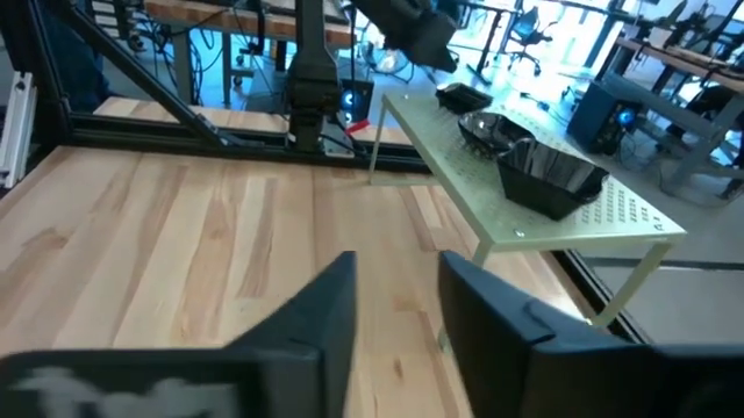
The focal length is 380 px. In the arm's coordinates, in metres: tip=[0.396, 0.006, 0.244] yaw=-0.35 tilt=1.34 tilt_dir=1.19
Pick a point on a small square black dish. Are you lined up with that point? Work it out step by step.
Small square black dish: pixel (543, 185)
Spot straight below the gripper: below the picture
Offset right in the picture ≈ 0.147 m
Offset up in the picture ≈ 0.196 m
Picture right, in the arm's axes = (cos(yaw), sin(yaw)) = (cos(-0.35), sin(-0.35)) = (0.939, -0.343)
Picture up, in the arm's axes = (-sin(yaw), cos(yaw)) = (0.343, 0.939)
Move = offset right * picture right + offset up * picture up = 0.147 * (0.939, -0.343) + 0.196 * (0.343, 0.939) = (0.205, 0.134) m
Target = tip + move = (0.396, 0.006) + (0.205, 0.134) = (0.601, 0.140) m
Length of the move = sqrt(0.205^2 + 0.134^2) = 0.245 m
Lined up (within 0.02 m)? 0.245 >= 0.02, so no
